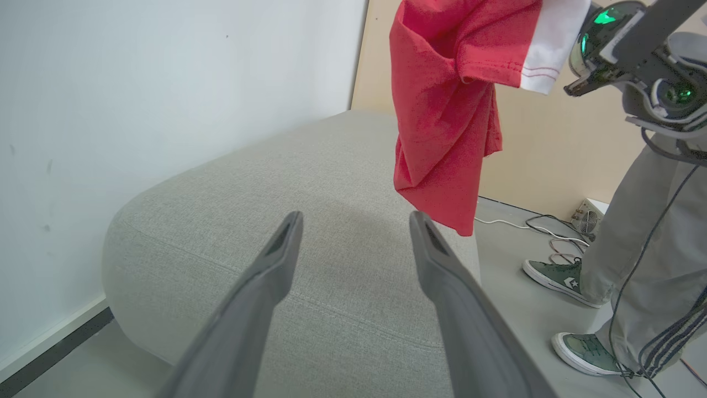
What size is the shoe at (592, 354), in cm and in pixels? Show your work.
Real size ~ 13.9 cm
Endpoints: (556, 352), (613, 356)
Apparent size = sqrt((613 - 556)**2 + (356 - 352)**2) = 57 px
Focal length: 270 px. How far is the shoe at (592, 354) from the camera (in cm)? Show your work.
Distance from the camera = focal length * real size / apparent size = 270 * 13.9 / 57 = 65.8 cm
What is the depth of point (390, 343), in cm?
29.0
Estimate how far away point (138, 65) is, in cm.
44.2
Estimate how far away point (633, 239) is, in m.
0.647
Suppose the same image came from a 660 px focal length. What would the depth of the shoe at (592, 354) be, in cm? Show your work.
Distance from the camera = focal length * real size / apparent size = 660 * 13.9 / 57 = 160.9 cm
